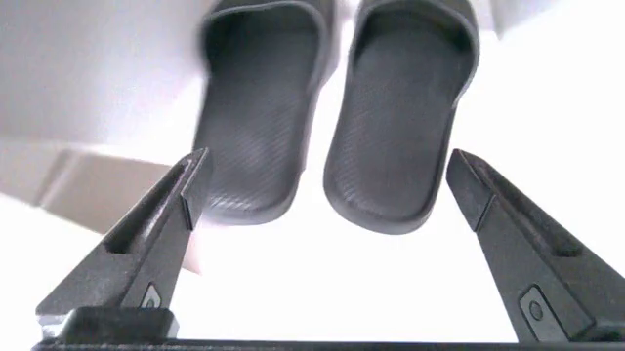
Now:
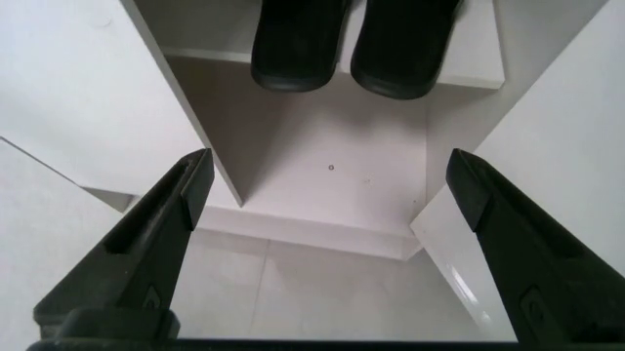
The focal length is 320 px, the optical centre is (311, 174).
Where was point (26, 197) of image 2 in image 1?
out of view
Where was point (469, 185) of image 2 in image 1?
on the gripper
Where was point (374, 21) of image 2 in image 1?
[356, 117]
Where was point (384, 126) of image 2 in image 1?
hidden
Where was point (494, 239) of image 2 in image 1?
on the gripper
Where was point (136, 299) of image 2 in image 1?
on the gripper
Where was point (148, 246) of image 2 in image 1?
on the gripper
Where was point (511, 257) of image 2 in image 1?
on the gripper
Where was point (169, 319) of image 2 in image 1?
on the gripper
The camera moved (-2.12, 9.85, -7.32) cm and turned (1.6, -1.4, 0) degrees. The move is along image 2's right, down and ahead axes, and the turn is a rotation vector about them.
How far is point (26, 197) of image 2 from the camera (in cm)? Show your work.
Same point in image 1: out of view, so can't triangulate
Estimated depth ≈ 58.9 cm
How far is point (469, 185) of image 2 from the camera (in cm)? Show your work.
Same point in image 1: it moves with the camera, so can't triangulate
Estimated depth ≈ 11.2 cm
